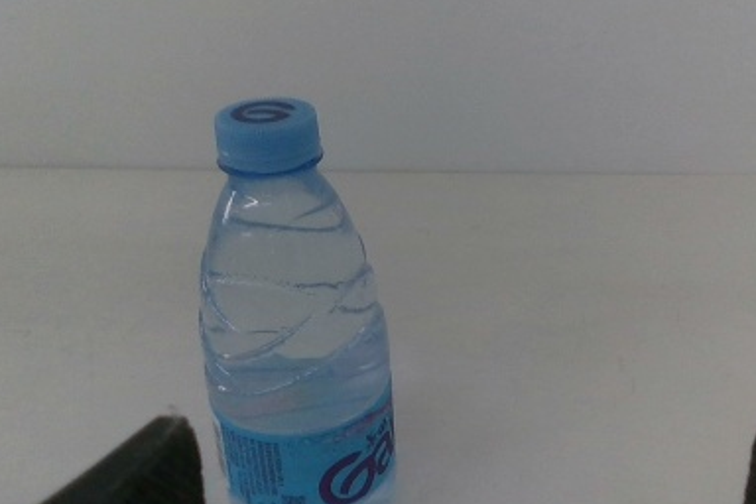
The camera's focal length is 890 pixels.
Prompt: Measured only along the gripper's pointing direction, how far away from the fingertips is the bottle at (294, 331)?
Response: Approx. 0.157 m

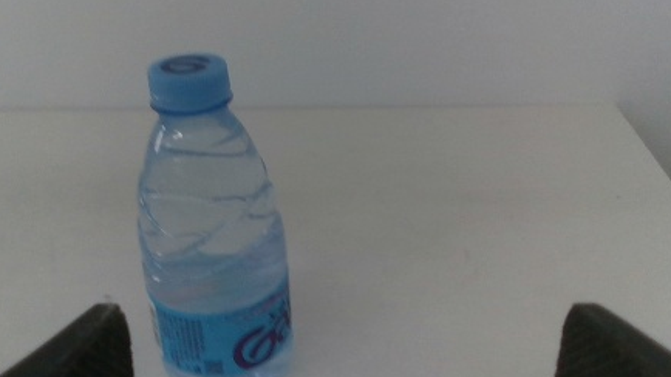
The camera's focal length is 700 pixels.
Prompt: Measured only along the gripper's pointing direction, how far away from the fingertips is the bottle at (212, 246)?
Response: Approx. 0.158 m

